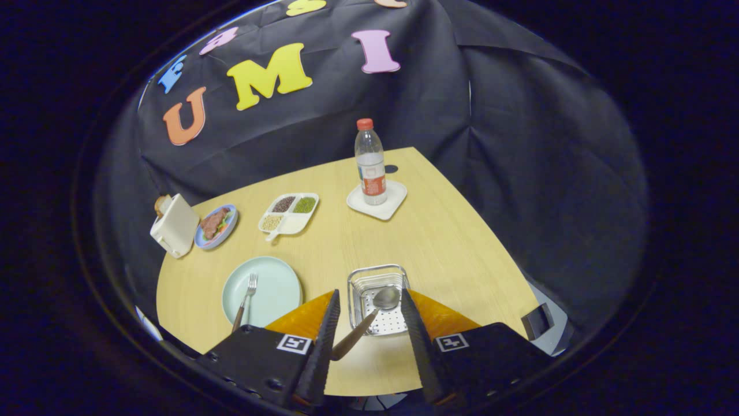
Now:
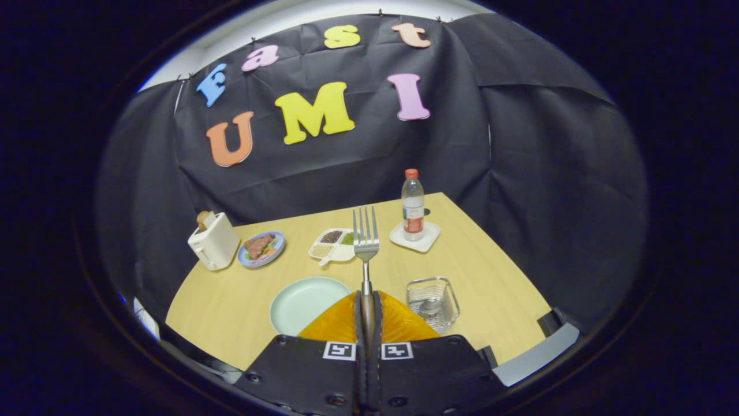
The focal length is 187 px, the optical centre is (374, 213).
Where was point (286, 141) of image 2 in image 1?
[239, 107]
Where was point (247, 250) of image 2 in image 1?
[203, 230]
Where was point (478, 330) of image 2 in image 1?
hidden
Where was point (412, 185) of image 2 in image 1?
[366, 138]
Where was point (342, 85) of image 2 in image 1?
[298, 46]
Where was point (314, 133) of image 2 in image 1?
[268, 94]
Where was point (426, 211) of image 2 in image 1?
[390, 169]
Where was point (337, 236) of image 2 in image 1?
[289, 203]
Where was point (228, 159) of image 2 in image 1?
[183, 137]
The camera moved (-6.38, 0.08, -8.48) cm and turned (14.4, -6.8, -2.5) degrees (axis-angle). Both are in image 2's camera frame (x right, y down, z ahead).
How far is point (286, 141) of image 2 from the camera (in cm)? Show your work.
Same point in image 1: (239, 107)
Lens distortion: too large to triangulate
Depth by eye ≈ 74.5 cm
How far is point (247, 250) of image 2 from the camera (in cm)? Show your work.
Same point in image 1: (203, 230)
Lens distortion: too large to triangulate
Depth by eye ≈ 53.3 cm
